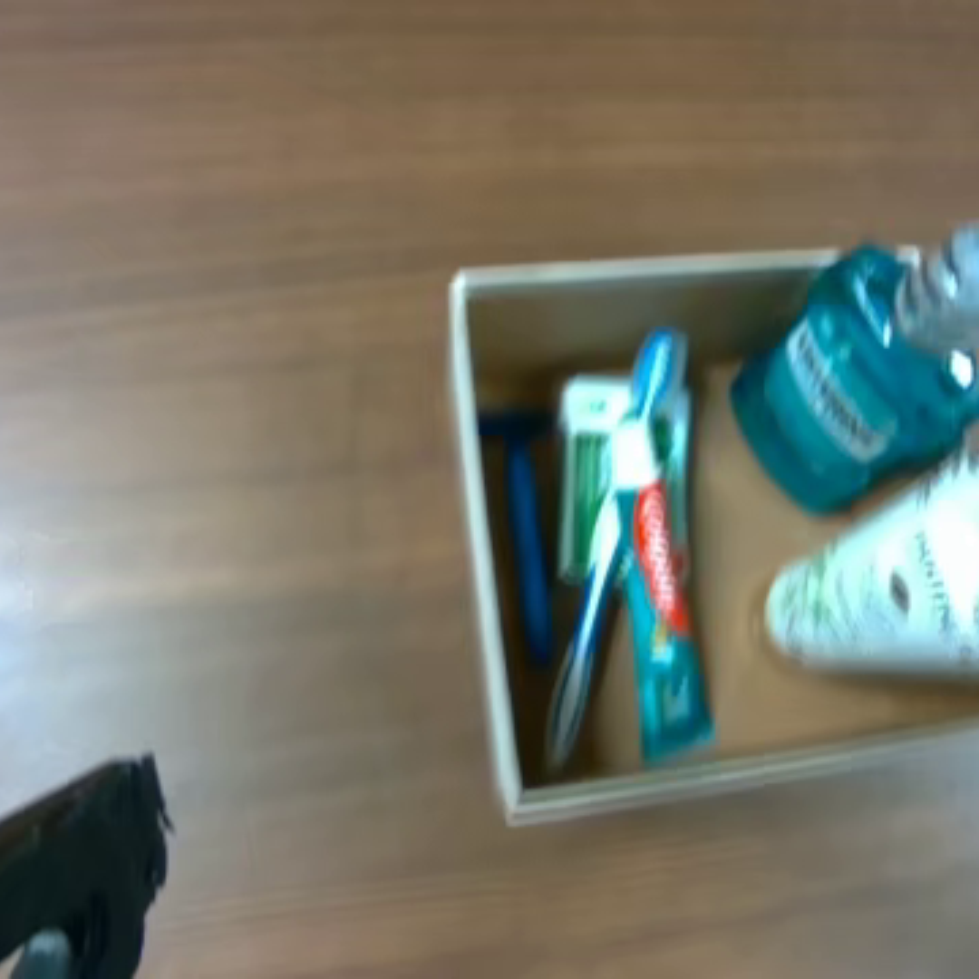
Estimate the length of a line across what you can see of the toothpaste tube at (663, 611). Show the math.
Actual size ~ 14.4 cm
Edges: (642, 421), (679, 750)
Apparent size = sqrt((679 - 642)**2 + (750 - 421)**2) = 331 px
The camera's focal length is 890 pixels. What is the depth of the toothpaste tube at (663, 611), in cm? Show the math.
Distance = focal length * actual size / apparent size = 890 * 14.4 / 331 = 38.7 cm
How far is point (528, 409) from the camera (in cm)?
41.5
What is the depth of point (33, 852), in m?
0.074
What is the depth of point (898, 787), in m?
0.397
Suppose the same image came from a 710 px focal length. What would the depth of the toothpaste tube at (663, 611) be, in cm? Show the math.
Distance = focal length * actual size / apparent size = 710 * 14.4 / 331 = 30.9 cm
